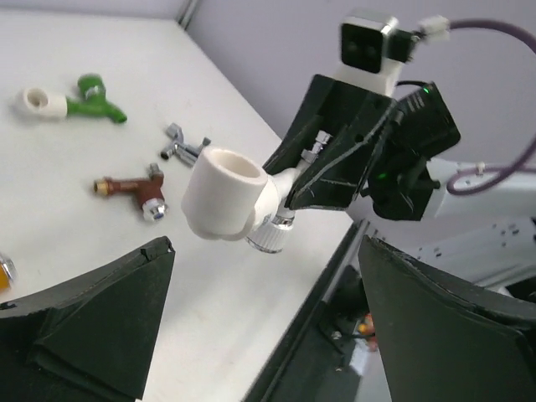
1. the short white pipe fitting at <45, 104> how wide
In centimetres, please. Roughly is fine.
3 cm
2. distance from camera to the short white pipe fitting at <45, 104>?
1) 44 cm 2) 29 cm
1
